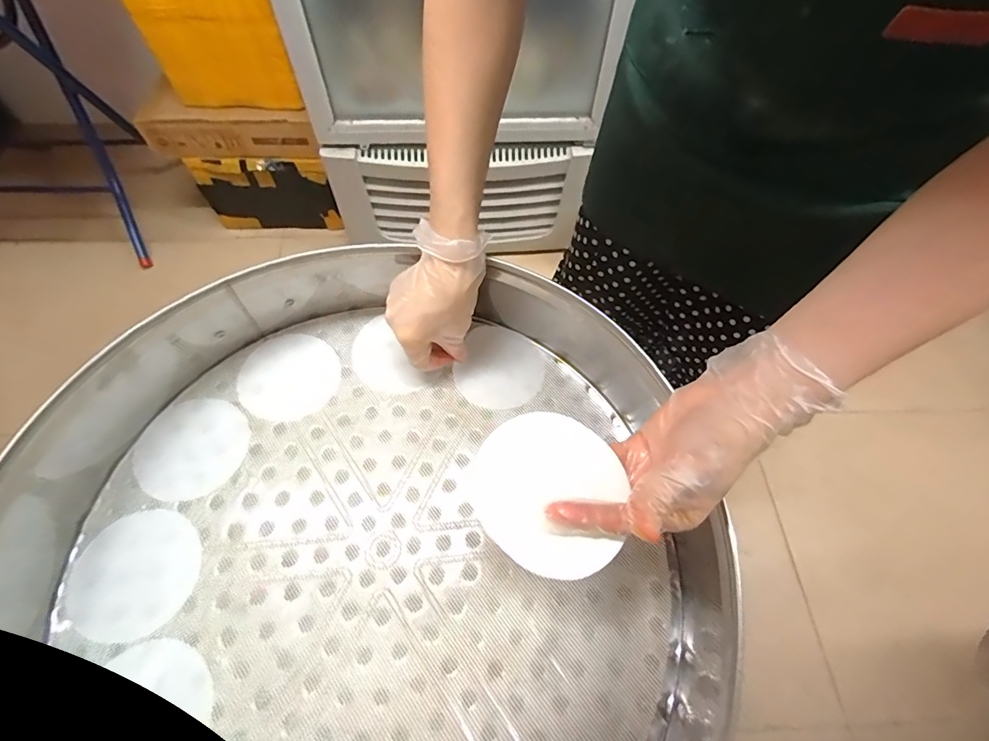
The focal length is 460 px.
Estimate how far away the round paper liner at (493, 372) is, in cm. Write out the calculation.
Opposite edges: (452, 368), (545, 368)
True size ≈ 9.7 cm
Size in the image = 545 - 452 = 93 px
Distance from the camera = focal length * true size / size in the image = 460 * 9.7 / 93 = 48.0 cm
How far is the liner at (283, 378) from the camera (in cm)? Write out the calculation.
Opposite edges: (237, 378), (340, 378)
True size ≈ 10.6 cm
Size in the image = 340 - 237 = 103 px
Distance from the camera = focal length * true size / size in the image = 460 * 10.6 / 103 = 47.3 cm
